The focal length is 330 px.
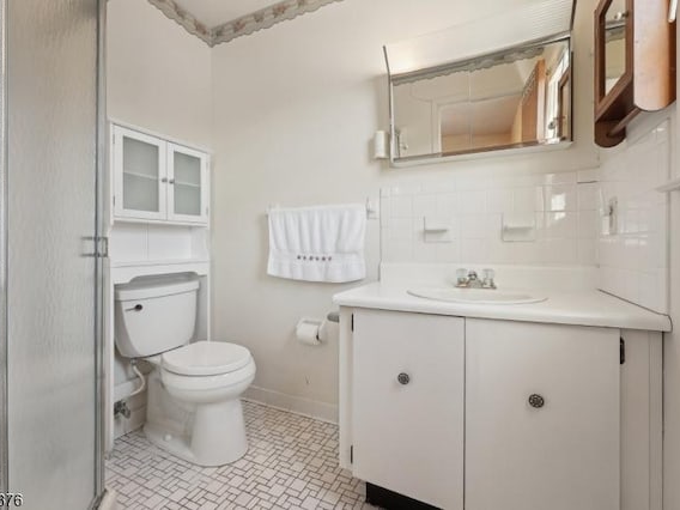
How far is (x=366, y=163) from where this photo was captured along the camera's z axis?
1.68m

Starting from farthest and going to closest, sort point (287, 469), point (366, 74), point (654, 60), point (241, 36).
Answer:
point (241, 36)
point (366, 74)
point (287, 469)
point (654, 60)

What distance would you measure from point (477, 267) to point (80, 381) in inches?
56.4

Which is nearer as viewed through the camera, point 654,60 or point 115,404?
point 654,60

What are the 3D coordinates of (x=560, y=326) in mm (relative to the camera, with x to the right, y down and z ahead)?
(596, 192, 879)

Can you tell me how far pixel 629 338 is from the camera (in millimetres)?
832

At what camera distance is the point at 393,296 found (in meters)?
1.18

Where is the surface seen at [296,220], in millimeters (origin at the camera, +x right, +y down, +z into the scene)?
(-243, -191, 1824)

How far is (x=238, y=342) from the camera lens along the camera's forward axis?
2.05 metres

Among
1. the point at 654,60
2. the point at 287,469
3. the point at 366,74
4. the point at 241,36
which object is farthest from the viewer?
the point at 241,36

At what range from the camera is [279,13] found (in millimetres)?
1906

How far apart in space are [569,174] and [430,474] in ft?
4.03

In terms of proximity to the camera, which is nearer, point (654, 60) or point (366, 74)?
point (654, 60)

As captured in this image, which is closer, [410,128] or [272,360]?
[410,128]

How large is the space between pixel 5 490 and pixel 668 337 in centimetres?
143

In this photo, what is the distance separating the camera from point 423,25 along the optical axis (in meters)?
1.54

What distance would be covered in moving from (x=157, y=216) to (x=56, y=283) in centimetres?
100

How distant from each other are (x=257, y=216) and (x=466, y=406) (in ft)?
4.95

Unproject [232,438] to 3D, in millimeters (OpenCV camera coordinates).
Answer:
(-479, 822, 1466)

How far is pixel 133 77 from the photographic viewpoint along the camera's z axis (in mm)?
1716

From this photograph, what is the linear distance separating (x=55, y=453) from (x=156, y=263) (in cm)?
102

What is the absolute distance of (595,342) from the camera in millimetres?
847

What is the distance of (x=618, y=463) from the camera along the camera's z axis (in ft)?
2.74
